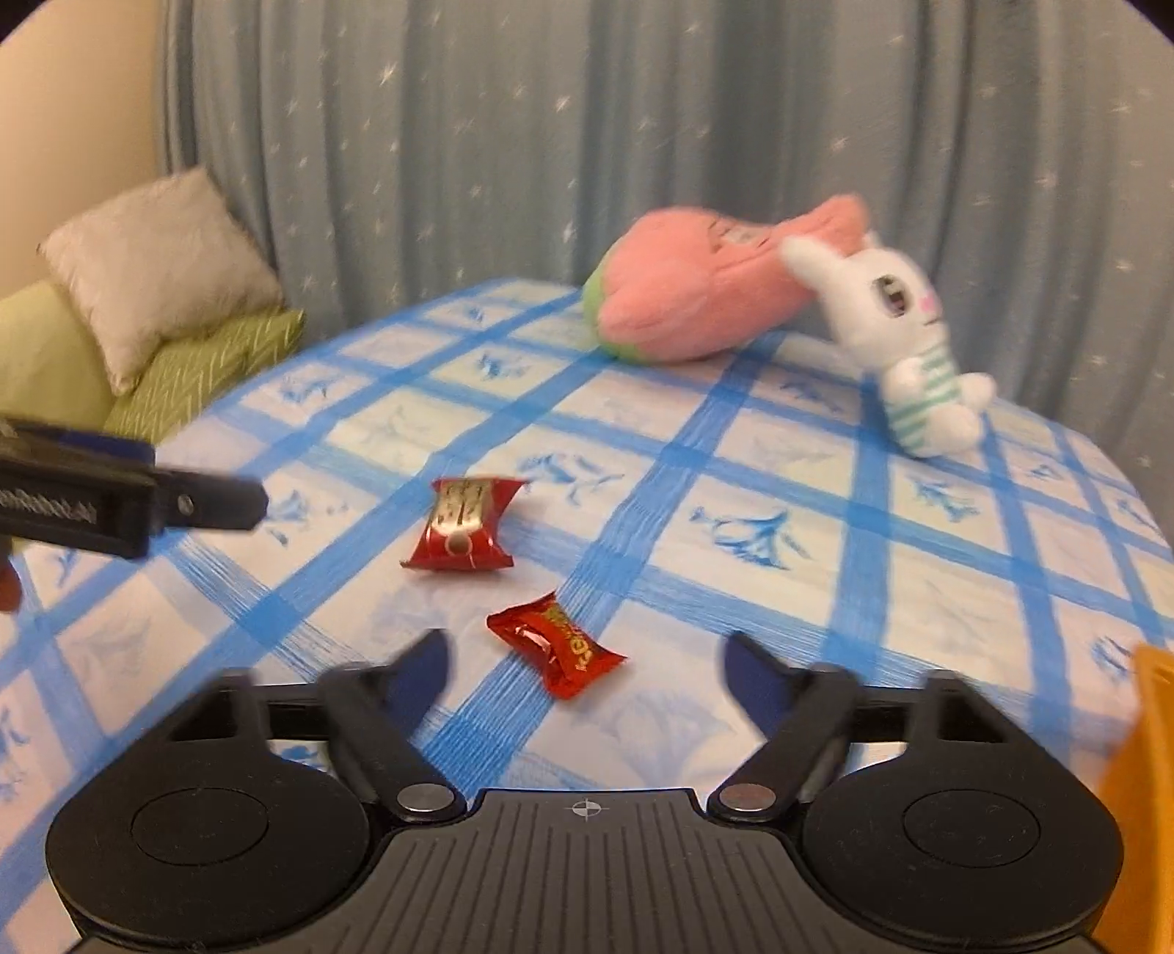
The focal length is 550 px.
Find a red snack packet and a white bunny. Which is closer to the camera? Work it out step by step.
Red snack packet: pixel (540, 630), depth ~ 20.2 cm
White bunny: pixel (882, 310), depth ~ 30.4 cm
Depths: 20.2 < 30.4
Closer: red snack packet
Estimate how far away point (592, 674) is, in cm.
19.9
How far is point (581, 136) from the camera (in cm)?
56.4
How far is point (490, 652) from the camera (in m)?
0.214
